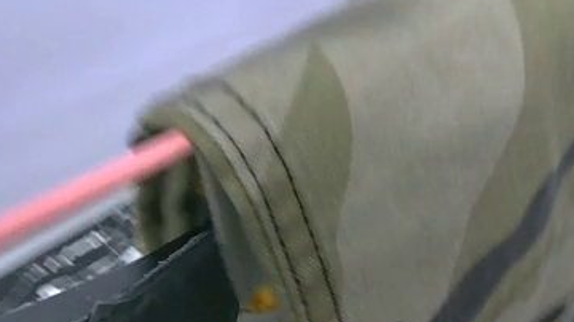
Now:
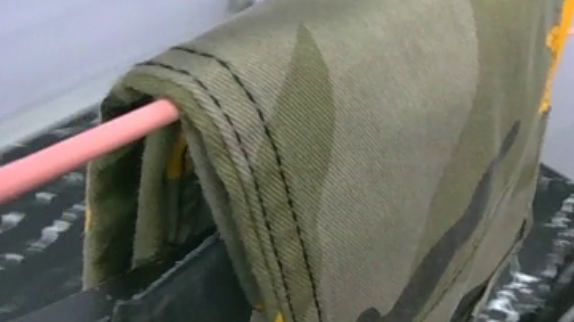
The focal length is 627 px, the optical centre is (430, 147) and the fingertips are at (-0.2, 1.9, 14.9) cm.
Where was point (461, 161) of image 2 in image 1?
[508, 175]
